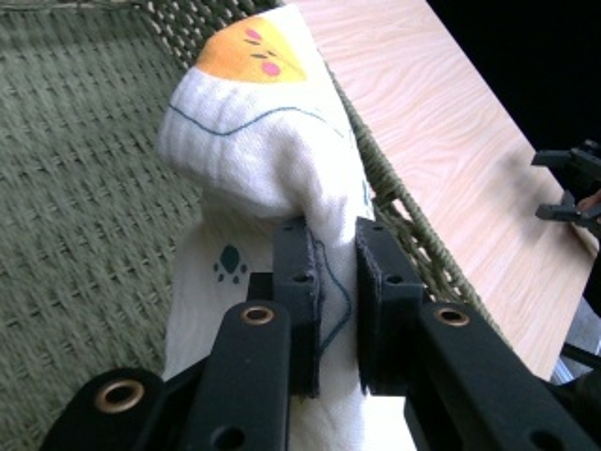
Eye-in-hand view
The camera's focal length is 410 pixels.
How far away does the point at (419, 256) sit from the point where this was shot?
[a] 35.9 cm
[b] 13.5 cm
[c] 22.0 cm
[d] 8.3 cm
[c] 22.0 cm
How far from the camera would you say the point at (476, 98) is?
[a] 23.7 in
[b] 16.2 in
[a] 23.7 in
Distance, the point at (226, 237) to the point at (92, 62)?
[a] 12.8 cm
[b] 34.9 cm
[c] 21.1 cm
[c] 21.1 cm
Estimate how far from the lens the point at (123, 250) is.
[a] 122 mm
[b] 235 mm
[b] 235 mm
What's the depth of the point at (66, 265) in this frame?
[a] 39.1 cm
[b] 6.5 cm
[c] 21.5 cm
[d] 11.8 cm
[c] 21.5 cm
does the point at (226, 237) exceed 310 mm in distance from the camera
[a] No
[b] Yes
[a] No
